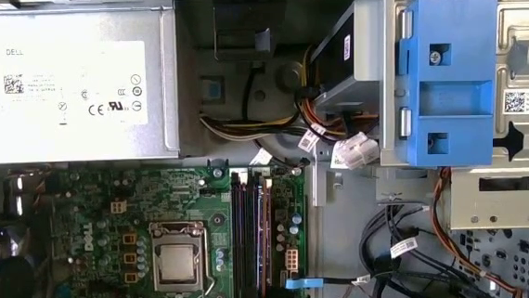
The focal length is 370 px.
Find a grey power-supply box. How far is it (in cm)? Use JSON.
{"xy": [79, 84], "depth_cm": 19.0}
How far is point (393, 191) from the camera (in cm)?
29.6
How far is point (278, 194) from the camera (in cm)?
33.9
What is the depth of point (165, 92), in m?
0.191
